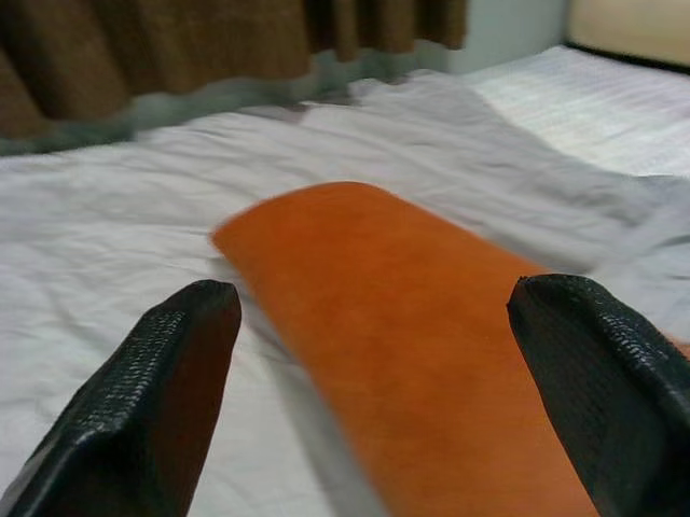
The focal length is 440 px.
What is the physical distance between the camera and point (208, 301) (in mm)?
84

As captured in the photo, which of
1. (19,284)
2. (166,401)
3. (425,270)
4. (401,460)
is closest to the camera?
(166,401)

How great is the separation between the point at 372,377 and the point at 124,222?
0.31 meters

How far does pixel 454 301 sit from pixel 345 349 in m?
0.05

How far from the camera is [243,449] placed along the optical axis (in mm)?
207

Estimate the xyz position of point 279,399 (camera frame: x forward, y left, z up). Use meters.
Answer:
(0.227, 0.036, -0.074)

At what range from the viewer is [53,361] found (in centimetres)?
26.3

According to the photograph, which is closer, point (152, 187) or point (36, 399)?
point (36, 399)

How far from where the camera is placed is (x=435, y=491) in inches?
5.25

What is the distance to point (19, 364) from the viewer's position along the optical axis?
0.860 feet

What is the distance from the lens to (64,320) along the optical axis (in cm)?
29.1

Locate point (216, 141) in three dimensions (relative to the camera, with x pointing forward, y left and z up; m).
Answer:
(0.505, 0.155, 0.134)

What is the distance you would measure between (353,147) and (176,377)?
16.47 inches

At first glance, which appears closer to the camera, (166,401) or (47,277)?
(166,401)

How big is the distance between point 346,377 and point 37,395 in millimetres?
191

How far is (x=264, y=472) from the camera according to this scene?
0.647 ft

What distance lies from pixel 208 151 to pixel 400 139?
0.21 meters

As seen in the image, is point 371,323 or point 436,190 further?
point 436,190

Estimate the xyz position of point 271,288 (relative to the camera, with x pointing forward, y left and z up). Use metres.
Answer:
(0.244, 0.044, -0.018)

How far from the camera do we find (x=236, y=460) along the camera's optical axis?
20.3 cm

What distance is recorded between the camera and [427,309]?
18.1cm

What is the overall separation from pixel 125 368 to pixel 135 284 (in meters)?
0.28

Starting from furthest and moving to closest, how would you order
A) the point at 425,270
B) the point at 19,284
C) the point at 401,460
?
the point at 19,284 > the point at 425,270 > the point at 401,460
